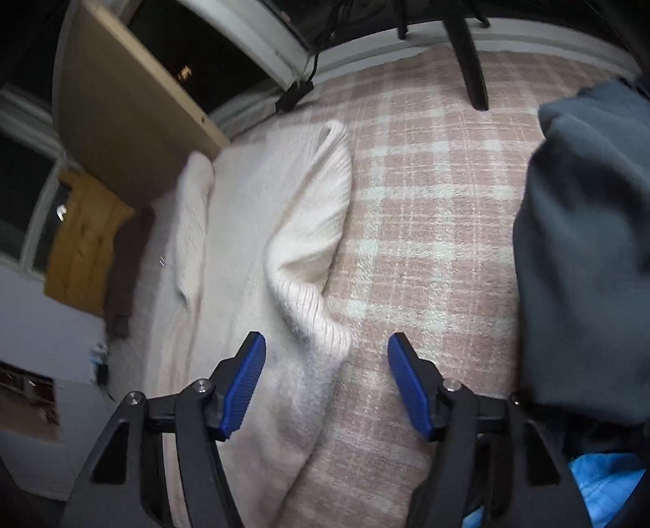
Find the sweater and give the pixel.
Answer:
[252,244]

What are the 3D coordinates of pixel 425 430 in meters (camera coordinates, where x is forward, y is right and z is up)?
(0.060, 0.031, -0.048)

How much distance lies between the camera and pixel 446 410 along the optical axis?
6.4 cm

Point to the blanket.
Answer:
(427, 203)

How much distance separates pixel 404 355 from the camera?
0.095 m

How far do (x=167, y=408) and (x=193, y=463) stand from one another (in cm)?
3.0

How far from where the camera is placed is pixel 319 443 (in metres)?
0.144

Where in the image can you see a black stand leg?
(471, 73)

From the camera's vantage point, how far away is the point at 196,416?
0.056 m

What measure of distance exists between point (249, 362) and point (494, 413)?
9.3cm

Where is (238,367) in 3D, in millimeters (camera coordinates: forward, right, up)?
(86, -33, -36)

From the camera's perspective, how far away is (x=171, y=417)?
0.059 meters

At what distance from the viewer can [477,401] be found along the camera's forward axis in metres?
0.061

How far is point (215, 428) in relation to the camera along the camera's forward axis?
0.189ft

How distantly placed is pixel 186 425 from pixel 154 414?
19mm

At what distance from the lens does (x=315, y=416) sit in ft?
0.423

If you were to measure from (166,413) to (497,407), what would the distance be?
0.111 m
